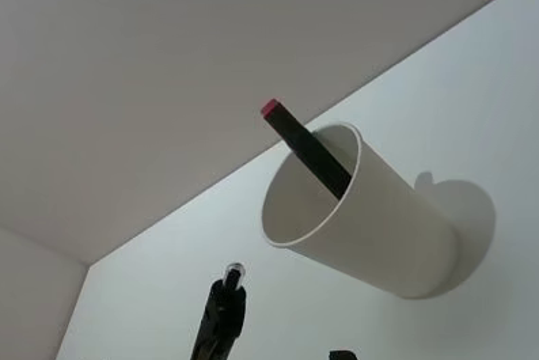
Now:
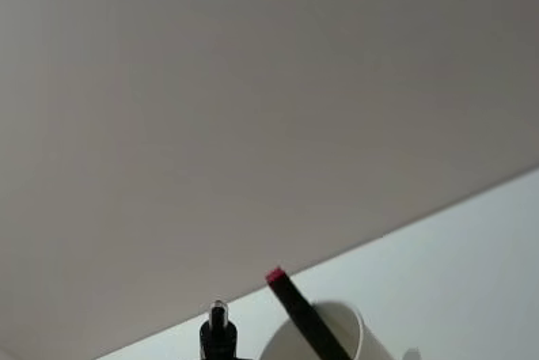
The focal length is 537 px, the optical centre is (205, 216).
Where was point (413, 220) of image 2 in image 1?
[422, 45]
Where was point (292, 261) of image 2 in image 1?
[302, 111]
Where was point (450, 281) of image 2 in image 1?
[460, 99]
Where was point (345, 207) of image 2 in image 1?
[348, 42]
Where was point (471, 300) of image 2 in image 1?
[482, 113]
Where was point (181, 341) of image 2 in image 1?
[203, 210]
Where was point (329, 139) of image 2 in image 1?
out of view
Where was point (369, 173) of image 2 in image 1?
out of view
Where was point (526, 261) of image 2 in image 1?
out of view
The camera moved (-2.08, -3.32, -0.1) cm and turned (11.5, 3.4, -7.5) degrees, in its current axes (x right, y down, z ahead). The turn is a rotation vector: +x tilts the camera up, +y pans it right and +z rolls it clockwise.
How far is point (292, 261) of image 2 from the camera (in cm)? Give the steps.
Same point in image 1: (302, 111)
Lens distortion: small
With the camera's turn undone = (302, 111) rotated by (-11.5, -3.4, 7.5) degrees = (274, 231)
Shift in y = 231 - 261 = -30 px
Pixels from centre = 231 - 216 = 15 px
Depth = (focal length * move down - pixels from centre * move ahead) / shift = (537 * (-3.32) - 15 * (-0.1)) / (-30) = (-1782.84 - (-1.5)) / (-30) = -1781.34 / (-30) = 59.4 cm
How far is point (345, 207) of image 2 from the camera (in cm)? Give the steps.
Same point in image 1: (348, 42)
Lens distortion: small
With the camera's turn undone = (348, 42) rotated by (-11.5, -3.4, 7.5) degrees = (323, 173)
Shift in y = 173 - 207 = -34 px
Pixels from centre = 173 - 216 = -43 px
Depth = (focal length * move down - pixels from centre * move ahead) / shift = (537 * (-3.32) - (-43) * (-0.1)) / (-34) = (-1782.84 - 4.3) / (-34) = -1787.14 / (-34) = 52.6 cm
